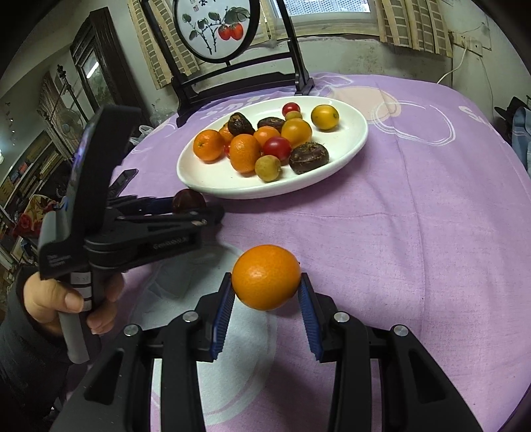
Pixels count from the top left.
Query: If the box drawn around the black phone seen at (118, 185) is expanded until it covers the small orange seen at (266, 275) too, which vertical edge of the box stays where it was, the left or right one?
Result: left
Query: With a barrier placed midway between the small orange seen at (266, 275) and the black phone, which side of it in the image, right or left, would the arm reach to grab the small orange seen at (266, 275)?
Result: right
Query: Of the black phone and the small orange seen at (266, 275), is the small orange seen at (266, 275) the one that isn't nearer the camera?
Result: no
